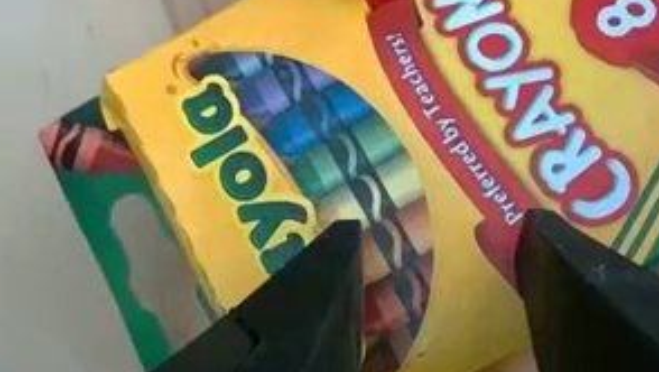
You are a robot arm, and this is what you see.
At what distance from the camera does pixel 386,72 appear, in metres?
0.116 m
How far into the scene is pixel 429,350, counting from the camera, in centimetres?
10.1 cm
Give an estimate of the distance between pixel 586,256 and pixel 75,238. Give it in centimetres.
8.6 cm
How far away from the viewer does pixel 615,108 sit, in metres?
0.106 m
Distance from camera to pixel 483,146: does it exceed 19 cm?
no
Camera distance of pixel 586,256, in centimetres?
9.2 cm
